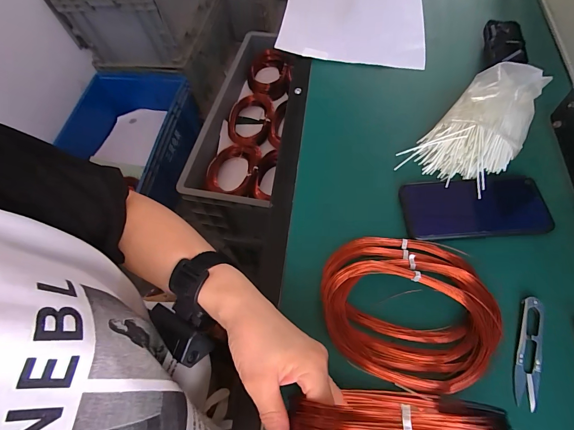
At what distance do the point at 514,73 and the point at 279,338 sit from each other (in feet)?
1.55

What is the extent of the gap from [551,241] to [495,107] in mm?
180

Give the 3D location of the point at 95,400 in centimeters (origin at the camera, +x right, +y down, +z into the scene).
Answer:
(-11.5, 11.2, 19.2)

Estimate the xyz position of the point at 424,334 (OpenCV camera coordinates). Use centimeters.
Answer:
(13.9, 12.0, 30.7)

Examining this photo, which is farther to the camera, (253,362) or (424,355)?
(424,355)

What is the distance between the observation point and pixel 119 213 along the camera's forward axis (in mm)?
313

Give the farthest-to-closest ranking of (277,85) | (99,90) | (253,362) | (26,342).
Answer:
(99,90)
(277,85)
(253,362)
(26,342)

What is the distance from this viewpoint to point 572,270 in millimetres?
326

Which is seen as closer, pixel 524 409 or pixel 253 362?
pixel 253 362

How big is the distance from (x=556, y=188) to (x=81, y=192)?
52.1cm

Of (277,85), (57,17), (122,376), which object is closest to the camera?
(122,376)

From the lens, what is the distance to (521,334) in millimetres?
301

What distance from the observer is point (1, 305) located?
17.0cm

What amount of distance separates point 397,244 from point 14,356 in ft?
1.08

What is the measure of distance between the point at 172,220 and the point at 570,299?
424 mm

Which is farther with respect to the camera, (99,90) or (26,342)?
(99,90)

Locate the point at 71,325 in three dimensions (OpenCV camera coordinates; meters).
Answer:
(-0.130, 0.067, 0.193)

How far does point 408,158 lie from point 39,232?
396 millimetres

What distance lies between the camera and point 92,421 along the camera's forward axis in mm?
188

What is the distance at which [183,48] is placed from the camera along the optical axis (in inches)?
50.68

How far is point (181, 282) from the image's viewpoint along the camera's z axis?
11.14 inches

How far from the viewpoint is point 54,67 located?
4.405 ft

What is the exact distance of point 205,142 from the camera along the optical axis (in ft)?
2.88
